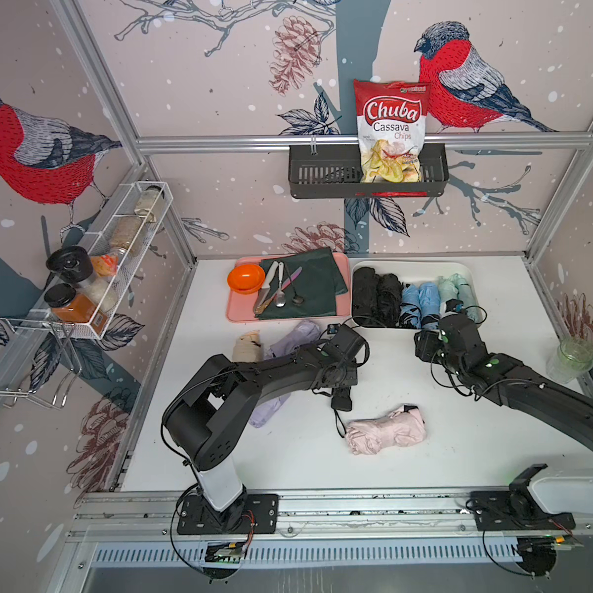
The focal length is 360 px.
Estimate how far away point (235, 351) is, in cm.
96.9
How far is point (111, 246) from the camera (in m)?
0.767
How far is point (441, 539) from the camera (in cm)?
72.8
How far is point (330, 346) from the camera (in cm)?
74.3
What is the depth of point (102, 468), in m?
0.835
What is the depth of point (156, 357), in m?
1.052
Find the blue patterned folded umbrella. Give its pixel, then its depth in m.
(411, 300), 1.049 m
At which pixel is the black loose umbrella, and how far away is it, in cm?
(387, 289), 105.0 cm
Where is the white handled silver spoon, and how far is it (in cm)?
(279, 298), 112.1 cm
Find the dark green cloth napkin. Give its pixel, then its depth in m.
(319, 268), 1.196 m
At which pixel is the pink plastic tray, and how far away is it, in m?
(252, 259), 1.220 m
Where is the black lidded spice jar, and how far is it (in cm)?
(68, 264), 62.6 cm
